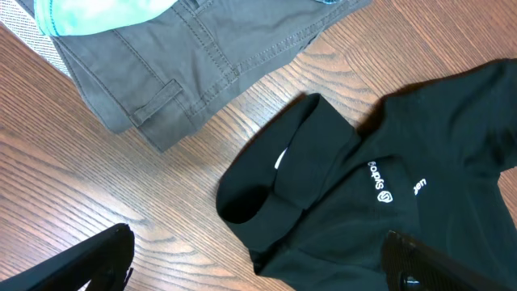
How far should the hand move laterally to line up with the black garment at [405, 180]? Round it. right 0.18 m
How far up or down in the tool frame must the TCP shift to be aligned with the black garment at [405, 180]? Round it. down 0.11 m
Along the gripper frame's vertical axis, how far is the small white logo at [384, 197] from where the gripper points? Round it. down 0.12 m
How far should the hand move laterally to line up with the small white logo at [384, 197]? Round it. right 0.15 m
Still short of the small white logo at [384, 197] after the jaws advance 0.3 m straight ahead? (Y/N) N
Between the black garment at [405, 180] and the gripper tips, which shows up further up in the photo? the black garment at [405, 180]
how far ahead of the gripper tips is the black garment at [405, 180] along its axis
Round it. 0.20 m
